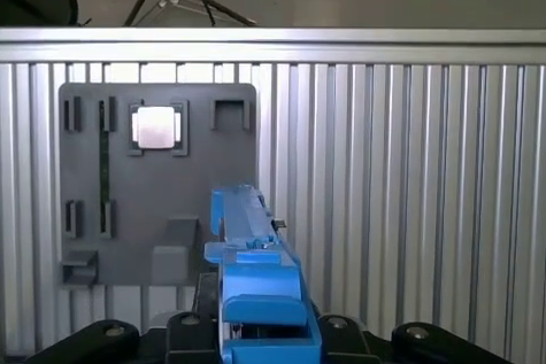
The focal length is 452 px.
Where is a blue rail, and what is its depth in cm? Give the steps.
Location: (246, 252)
Endpoints: (220, 308), (307, 294)
Apparent span = √((307 − 220)² + (308 − 294)²) = 88 px
True span ≈ 2.1 cm
Distance = focal length × true span / apparent span = 452 × 2.1 / 88 = 10.8 cm
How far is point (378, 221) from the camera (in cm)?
48.2
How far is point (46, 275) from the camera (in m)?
0.490
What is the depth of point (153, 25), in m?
1.227
